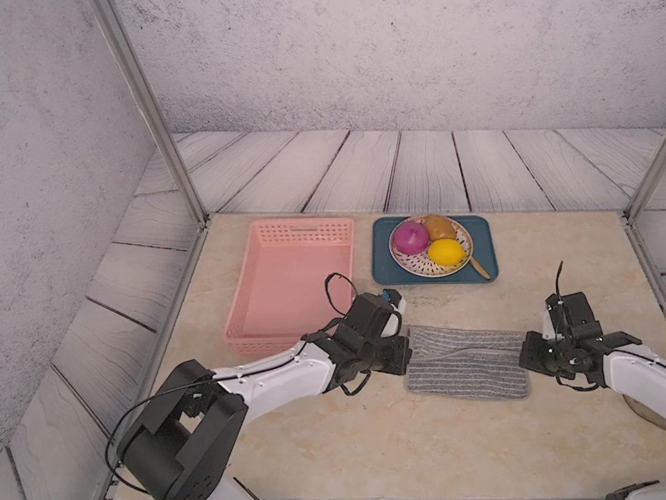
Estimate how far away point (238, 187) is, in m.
1.211
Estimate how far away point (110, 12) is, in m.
0.857
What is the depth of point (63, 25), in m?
0.770
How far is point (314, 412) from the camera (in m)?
0.894
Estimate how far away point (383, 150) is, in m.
1.119
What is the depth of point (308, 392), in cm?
60.8
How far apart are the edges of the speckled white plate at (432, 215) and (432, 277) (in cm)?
16.0
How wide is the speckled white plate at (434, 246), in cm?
18.7
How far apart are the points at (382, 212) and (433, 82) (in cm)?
39.5
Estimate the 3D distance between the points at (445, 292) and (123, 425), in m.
0.727
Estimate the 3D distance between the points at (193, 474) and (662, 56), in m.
1.094
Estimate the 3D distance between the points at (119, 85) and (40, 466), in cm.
70.4
